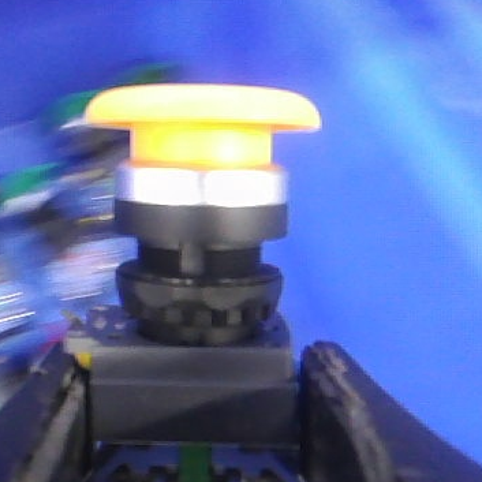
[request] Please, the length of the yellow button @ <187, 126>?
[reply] Looks like 3.5cm.
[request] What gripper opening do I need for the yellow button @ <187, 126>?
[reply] Somewhere near 1.3cm.
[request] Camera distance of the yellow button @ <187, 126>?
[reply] Roughly 10.7cm from the viewpoint.
